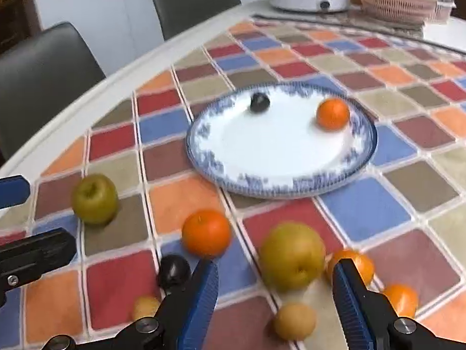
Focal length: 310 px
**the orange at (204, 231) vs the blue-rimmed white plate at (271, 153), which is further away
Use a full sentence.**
Between the orange at (204, 231) and the blue-rimmed white plate at (271, 153), the more distant from the lens is the blue-rimmed white plate.

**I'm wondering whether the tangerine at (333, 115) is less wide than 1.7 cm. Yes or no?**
No

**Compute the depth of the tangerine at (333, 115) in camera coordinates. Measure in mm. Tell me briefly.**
The tangerine at (333, 115) is at a depth of 344 mm.

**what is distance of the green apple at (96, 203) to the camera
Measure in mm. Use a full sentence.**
Looking through the camera, the green apple at (96, 203) is about 245 mm away.

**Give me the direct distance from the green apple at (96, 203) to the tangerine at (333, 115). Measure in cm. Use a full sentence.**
Measured point to point, the green apple at (96, 203) and the tangerine at (333, 115) are 26.6 cm apart.

